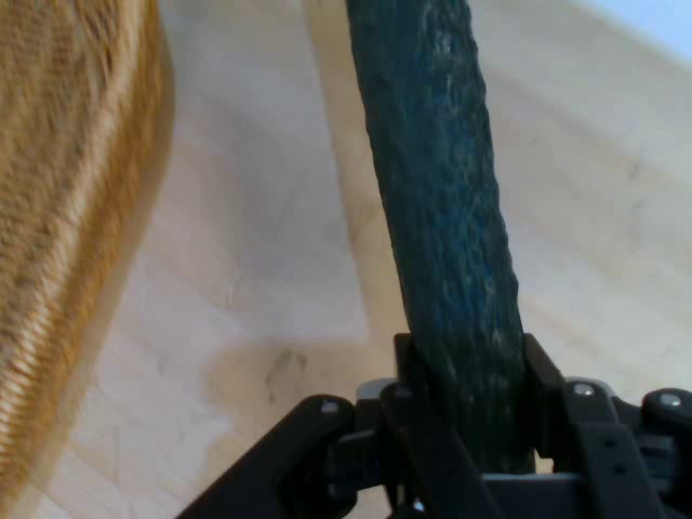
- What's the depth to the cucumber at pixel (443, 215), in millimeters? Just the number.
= 155
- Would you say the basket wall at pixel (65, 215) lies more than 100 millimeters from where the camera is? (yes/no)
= yes
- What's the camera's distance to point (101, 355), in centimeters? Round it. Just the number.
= 26
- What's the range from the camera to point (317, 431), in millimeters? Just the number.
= 126
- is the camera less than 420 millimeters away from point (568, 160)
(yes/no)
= yes
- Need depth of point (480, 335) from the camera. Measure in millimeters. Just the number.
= 155
